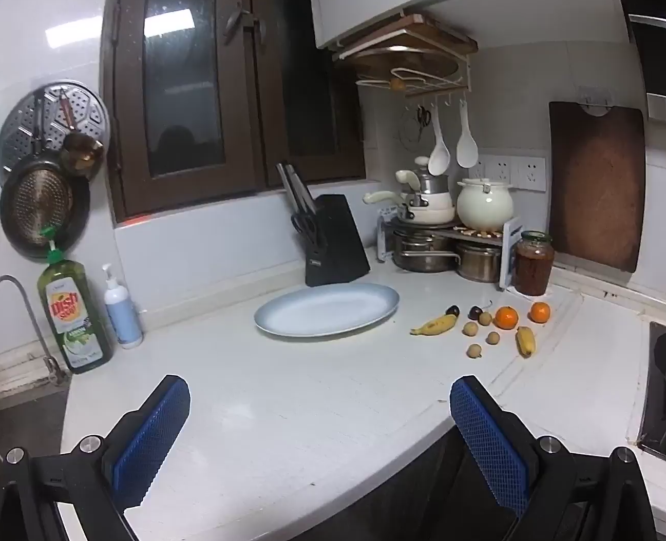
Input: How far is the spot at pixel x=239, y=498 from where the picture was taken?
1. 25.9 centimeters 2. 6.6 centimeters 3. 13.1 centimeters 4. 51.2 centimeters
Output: 1
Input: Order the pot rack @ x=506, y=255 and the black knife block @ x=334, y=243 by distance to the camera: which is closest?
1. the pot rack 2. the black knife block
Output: 1
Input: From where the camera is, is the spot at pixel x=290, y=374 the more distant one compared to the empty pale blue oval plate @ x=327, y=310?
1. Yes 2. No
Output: 2
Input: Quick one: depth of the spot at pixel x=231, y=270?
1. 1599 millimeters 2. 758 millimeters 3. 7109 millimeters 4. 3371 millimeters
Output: 2
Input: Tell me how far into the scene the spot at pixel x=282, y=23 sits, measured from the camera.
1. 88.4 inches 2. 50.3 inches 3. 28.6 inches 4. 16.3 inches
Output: 3
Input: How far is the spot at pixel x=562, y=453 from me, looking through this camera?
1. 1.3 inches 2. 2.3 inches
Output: 2
